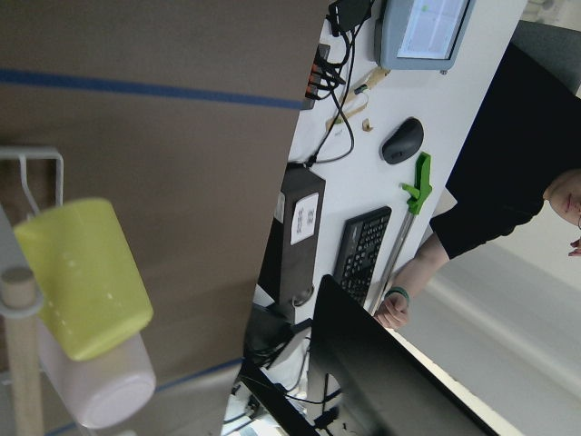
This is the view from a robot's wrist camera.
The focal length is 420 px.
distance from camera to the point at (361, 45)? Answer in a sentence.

The depth is 65.5 centimeters.

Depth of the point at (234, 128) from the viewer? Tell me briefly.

44.7 centimeters.

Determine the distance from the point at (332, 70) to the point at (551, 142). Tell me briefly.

Roughly 81.7 centimeters.

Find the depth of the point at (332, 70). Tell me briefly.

Estimated at 54.7 centimeters.

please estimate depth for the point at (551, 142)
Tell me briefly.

108.2 centimeters or so.

